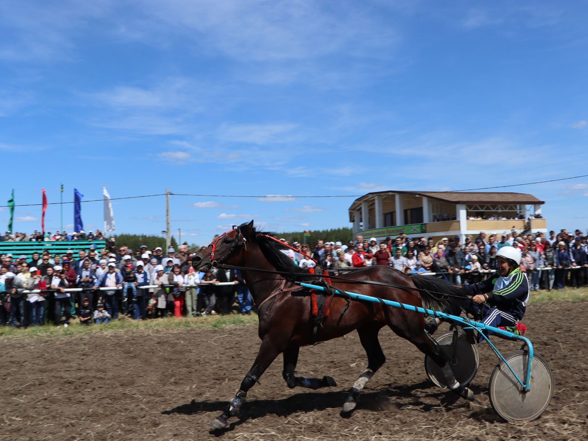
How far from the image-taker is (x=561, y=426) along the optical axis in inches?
185

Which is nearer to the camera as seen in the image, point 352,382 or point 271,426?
point 271,426

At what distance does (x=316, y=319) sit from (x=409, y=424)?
4.38 ft

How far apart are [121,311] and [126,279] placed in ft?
2.58

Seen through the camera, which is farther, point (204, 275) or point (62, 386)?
point (204, 275)

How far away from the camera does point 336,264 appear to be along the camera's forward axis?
12.6 metres

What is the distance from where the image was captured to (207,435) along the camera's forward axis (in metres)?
4.82

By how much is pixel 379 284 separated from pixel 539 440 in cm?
203

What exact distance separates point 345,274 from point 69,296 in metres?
7.49

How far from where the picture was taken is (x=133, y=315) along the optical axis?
11289mm

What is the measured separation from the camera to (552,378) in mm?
5028

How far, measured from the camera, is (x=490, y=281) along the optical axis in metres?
5.61

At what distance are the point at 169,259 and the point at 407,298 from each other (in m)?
8.10

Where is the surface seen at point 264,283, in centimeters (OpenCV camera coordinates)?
(-32, 69, 546)

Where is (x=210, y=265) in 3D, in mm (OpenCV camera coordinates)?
(-881, 480, 5322)

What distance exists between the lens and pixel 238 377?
672cm

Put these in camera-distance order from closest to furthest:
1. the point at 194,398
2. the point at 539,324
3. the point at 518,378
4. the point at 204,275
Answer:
the point at 518,378 → the point at 194,398 → the point at 539,324 → the point at 204,275

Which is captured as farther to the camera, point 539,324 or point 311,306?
point 539,324

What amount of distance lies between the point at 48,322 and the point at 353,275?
8.17 meters

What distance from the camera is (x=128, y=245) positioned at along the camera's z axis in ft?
153

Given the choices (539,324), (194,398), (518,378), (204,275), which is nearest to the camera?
(518,378)

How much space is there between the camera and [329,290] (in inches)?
208

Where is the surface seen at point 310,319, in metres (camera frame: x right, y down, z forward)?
(0.18, 1.03, 5.27)
